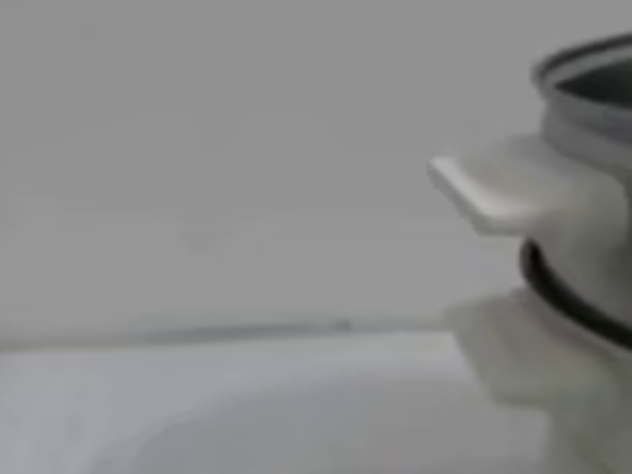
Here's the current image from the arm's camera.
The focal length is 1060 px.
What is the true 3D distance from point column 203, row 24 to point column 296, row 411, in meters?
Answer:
0.26 meters
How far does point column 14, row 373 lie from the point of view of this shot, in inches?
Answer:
28 inches
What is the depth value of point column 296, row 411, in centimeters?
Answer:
63 centimeters
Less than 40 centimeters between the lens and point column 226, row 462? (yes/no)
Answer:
no
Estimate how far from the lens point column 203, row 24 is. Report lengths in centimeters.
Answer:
70 centimeters
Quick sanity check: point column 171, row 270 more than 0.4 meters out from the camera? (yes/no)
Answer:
yes
